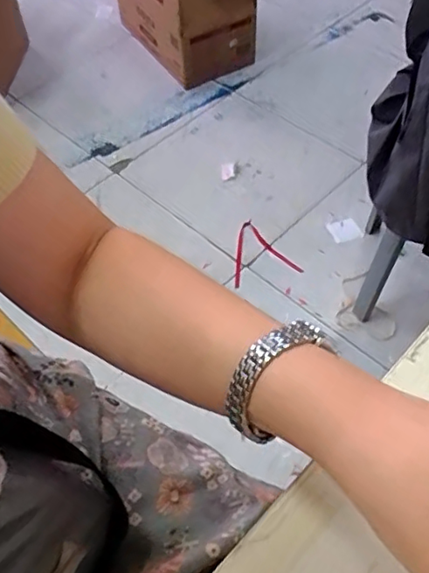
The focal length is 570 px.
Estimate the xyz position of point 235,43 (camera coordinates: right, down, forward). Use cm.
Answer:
(5.9, -68.9, 159.6)

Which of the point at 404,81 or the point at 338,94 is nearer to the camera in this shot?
the point at 404,81

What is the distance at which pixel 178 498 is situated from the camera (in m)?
0.453

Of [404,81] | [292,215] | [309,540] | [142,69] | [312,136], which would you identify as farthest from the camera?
[142,69]

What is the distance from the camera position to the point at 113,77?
1679 millimetres

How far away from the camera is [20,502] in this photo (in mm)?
360

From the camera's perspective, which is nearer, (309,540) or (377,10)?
(309,540)

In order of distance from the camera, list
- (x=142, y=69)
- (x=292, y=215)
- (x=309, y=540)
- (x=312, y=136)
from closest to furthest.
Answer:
(x=309, y=540) < (x=292, y=215) < (x=312, y=136) < (x=142, y=69)

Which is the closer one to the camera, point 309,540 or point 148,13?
point 309,540

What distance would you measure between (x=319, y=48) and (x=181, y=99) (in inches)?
18.94

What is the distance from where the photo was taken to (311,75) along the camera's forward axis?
1.690 m

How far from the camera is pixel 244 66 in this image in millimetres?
1721

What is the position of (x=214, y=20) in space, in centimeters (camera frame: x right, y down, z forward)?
(0.0, -71.4, 150.8)

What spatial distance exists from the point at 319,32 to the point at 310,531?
1.768m

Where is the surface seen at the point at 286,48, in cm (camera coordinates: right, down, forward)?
(22.3, -74.2, 176.2)

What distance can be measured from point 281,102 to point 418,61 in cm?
89.2

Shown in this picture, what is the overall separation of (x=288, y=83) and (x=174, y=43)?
1.194ft

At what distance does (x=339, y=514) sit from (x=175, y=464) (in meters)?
0.215

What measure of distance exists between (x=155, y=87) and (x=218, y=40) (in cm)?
22.1

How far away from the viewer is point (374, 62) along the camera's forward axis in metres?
1.659

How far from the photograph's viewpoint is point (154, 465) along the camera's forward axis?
46.2 cm

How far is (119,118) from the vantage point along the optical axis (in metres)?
1.597

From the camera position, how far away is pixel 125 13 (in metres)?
1.784
